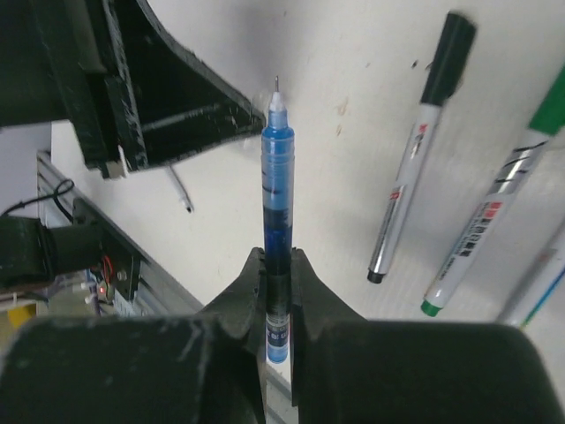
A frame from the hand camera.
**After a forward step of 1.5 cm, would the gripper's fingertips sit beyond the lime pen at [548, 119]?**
No.

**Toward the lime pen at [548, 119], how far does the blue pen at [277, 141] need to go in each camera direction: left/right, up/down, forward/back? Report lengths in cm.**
Right 10.9 cm, up 1.8 cm, forward 4.2 cm.

